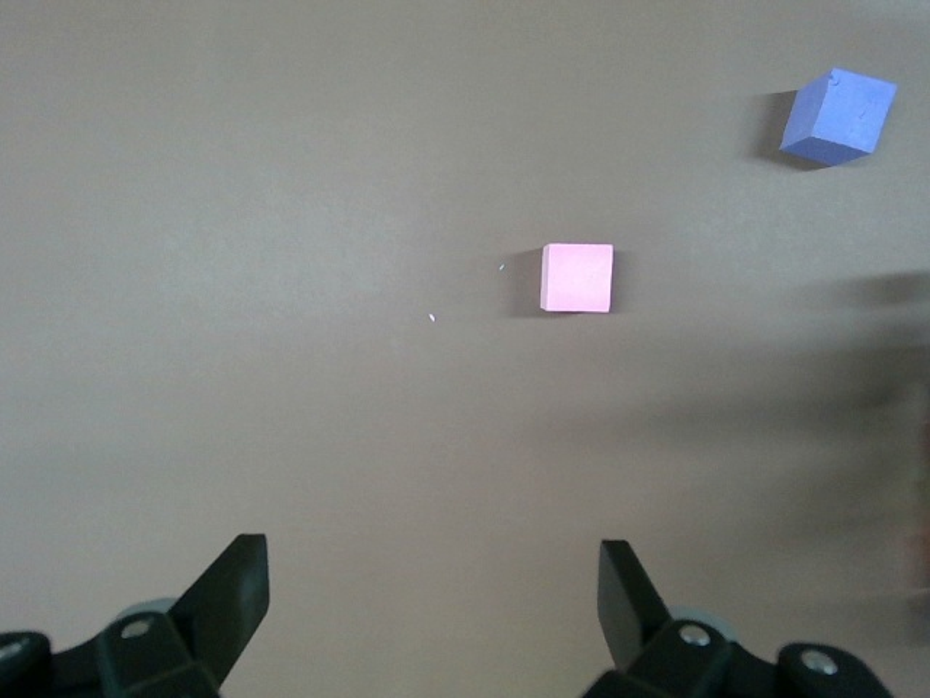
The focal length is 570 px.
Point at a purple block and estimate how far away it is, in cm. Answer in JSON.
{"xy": [840, 109], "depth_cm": 50.6}
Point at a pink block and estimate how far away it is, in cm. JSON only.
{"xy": [576, 269], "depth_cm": 52.7}
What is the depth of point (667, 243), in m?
0.581
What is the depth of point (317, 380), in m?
0.606
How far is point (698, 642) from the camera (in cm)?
10.2
